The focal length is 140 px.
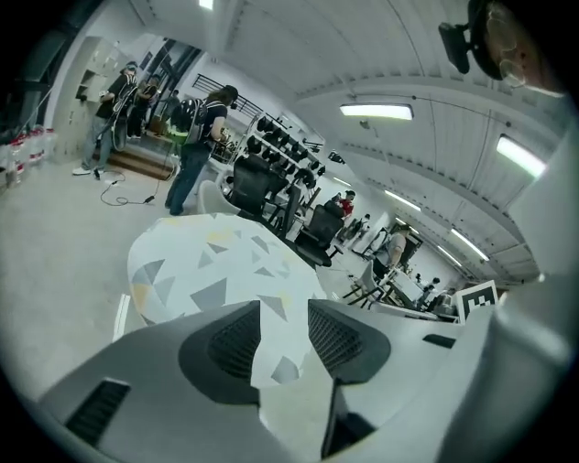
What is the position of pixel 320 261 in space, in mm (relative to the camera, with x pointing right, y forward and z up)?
(239, 1051, -232)

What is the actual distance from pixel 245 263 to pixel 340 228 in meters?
1.856

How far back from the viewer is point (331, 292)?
200.0 cm

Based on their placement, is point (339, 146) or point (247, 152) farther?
point (339, 146)

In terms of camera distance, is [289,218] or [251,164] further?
[251,164]

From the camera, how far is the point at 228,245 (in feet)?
1.545

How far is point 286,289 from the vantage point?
1.480 feet

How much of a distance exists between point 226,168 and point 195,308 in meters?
1.685

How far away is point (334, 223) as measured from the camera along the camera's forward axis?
204.6 centimetres

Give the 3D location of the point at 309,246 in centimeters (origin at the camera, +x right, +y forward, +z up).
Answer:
(26.5, 184.0, -20.4)

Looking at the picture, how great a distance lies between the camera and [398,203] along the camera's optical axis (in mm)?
4545

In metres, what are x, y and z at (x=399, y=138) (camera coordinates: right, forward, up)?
(2.054, 1.893, 1.735)

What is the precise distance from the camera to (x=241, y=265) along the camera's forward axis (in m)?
0.427

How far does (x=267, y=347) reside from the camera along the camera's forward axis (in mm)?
251

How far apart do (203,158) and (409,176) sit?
422.5 centimetres

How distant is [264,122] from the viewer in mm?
2109

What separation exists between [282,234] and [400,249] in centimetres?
205.8

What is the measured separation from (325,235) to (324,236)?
20 millimetres

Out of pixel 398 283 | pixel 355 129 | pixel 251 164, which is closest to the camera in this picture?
pixel 251 164

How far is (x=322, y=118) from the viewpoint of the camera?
2947 mm

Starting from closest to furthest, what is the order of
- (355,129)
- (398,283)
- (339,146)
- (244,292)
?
(244,292)
(398,283)
(355,129)
(339,146)

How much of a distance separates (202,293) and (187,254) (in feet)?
0.420

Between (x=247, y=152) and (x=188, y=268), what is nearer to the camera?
(x=188, y=268)
